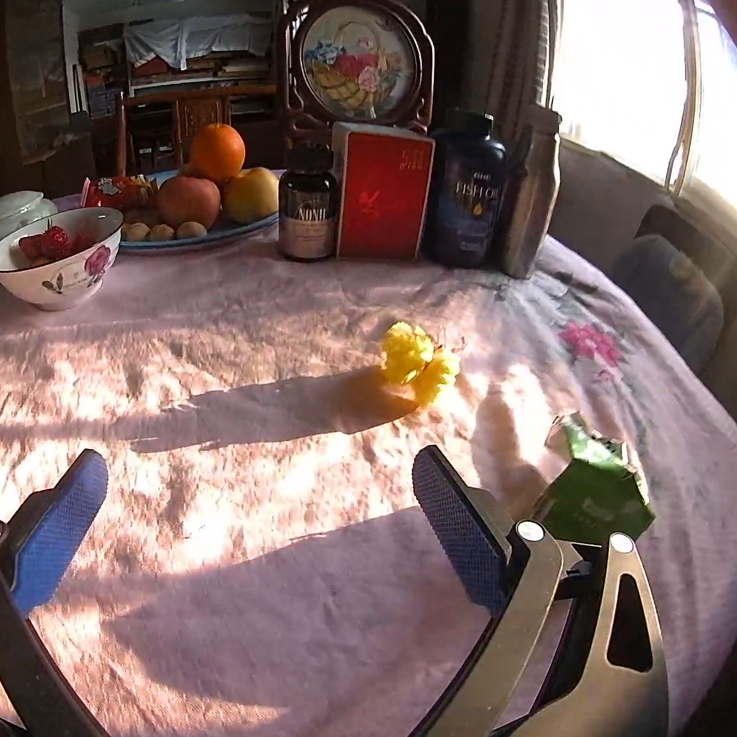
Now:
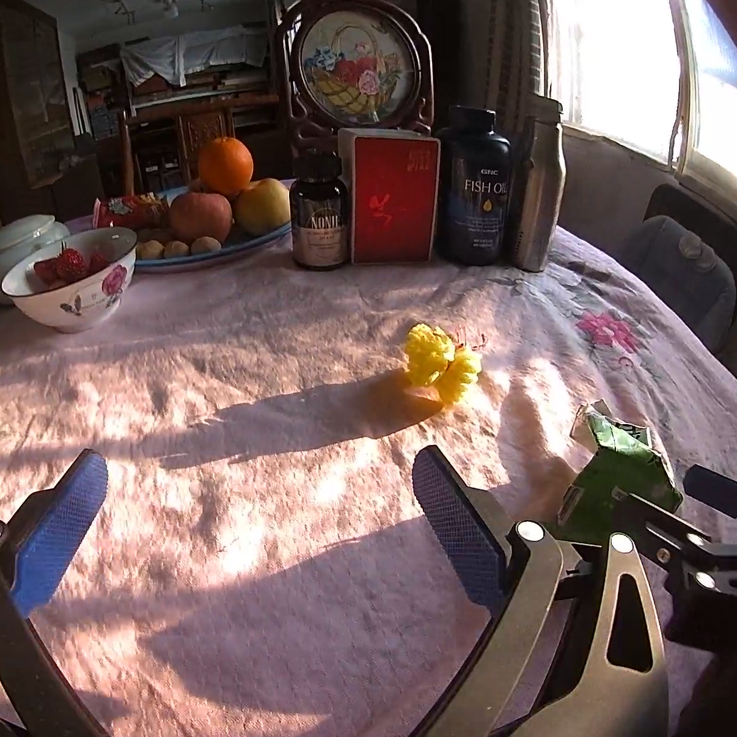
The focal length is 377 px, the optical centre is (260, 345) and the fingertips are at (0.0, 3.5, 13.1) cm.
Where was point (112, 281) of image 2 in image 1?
[95, 261]
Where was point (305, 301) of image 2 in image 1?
[286, 292]
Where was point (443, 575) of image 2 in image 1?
[406, 575]
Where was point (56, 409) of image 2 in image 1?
[32, 387]
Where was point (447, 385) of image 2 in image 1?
[423, 385]
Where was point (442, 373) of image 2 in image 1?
[419, 372]
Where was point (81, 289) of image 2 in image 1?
[64, 267]
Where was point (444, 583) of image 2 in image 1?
[407, 583]
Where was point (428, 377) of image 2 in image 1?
[404, 376]
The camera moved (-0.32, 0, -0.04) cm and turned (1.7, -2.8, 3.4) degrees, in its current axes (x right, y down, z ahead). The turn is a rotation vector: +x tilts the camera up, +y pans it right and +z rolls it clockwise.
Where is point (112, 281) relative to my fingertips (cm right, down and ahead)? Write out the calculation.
Match in image 1: (95, 261)
Lens distortion: too large to triangulate
Depth by eye ~ 32.4 cm
Right of the camera ~ -13.6 cm
Down from the camera ~ -5.9 cm
Offset = (right, down, depth) - fingertips = (-13.6, -5.9, 32.4) - (0.0, 3.5, 13.1) = (-13.6, -9.4, 19.3) cm
Between the fingers? no
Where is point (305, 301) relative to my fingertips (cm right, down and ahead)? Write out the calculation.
Match in image 1: (286, 292)
Lens distortion: small
Corrected for the turn = (286, 292) rotated by (-1.7, 2.8, -3.4) degrees = (302, 301)
Shift in x = 302 - 305 = -3 px, too small to triangulate
Depth by eye ~ 34.0 cm
Right of the camera = (x - centre x) * depth / focal length = (305 - 260) * 34.0 / 377 = 4.1 cm
Down from the camera = (y - centre y) * depth / focal length = (301 - 345) * 34.0 / 377 = -4.0 cm
Offset = (right, down, depth) - fingertips = (4.1, -4.0, 34.0) - (0.0, 3.5, 13.1) = (4.1, -7.5, 20.9) cm
Between the fingers? no
